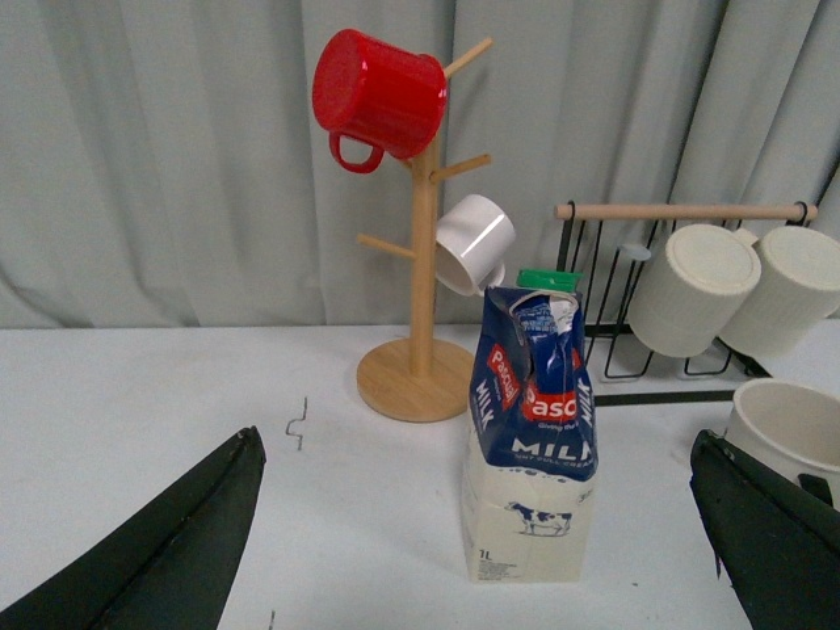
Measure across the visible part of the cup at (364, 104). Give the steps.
Actual size ≈ 9.0 cm
Edges: (312, 87), (438, 129)
Size in pixels = √((438 - 312)² + (129 - 87)²) = 133 px
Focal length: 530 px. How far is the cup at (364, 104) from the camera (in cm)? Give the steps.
Depth = focal length × actual size / size in pixels = 530 × 9.0 / 133 = 35.9 cm
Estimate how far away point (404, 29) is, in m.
0.423
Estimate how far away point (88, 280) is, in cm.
54.8
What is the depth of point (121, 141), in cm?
47.0
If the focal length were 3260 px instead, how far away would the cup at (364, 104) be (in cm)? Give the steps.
Depth = focal length × actual size / size in pixels = 3260 × 9.0 / 133 = 220.6 cm
